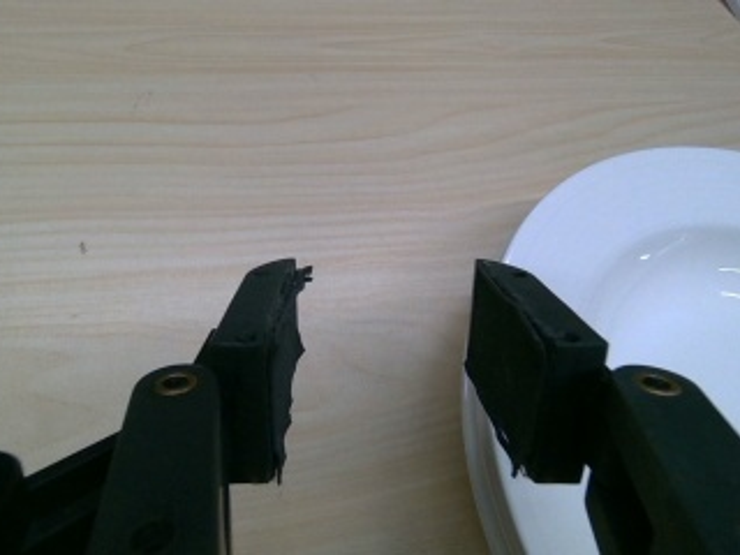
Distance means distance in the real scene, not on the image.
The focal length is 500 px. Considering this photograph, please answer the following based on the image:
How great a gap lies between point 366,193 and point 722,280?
147 millimetres

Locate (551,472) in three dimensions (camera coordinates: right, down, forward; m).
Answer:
(0.029, 0.031, 0.082)

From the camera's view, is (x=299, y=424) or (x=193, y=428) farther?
(x=299, y=424)

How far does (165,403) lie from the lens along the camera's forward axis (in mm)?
59

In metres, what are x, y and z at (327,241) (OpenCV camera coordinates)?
(-0.018, -0.015, 0.209)

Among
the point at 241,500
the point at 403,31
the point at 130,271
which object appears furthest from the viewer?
the point at 403,31

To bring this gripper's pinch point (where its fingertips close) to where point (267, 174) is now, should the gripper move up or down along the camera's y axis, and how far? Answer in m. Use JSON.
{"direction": "up", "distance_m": 0.053}

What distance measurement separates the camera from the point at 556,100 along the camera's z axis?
280mm

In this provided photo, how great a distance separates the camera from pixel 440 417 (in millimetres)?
180

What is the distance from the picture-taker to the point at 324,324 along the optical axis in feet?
0.62

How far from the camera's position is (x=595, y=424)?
0.253 ft

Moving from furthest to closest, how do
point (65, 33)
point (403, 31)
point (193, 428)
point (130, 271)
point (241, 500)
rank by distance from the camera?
1. point (403, 31)
2. point (65, 33)
3. point (130, 271)
4. point (241, 500)
5. point (193, 428)

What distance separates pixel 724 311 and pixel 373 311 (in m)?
0.14

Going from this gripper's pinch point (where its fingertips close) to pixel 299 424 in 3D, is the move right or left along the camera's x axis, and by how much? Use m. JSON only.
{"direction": "left", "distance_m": 0.028}

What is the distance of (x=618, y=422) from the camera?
7.0cm

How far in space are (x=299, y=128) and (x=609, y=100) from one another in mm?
178

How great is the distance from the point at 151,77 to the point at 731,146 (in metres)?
0.31

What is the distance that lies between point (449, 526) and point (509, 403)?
0.311ft

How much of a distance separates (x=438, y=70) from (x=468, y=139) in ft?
0.17

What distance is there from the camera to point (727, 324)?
0.20m

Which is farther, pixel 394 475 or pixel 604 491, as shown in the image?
pixel 394 475

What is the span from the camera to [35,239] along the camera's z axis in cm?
18.6

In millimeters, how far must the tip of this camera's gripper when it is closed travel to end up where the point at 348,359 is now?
75

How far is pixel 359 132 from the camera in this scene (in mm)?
242

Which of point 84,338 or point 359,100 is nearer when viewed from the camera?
point 84,338

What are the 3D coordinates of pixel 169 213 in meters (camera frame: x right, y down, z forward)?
(-0.082, -0.026, 0.202)

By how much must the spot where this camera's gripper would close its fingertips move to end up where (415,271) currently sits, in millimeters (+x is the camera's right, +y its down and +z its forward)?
(15, -10, 95)
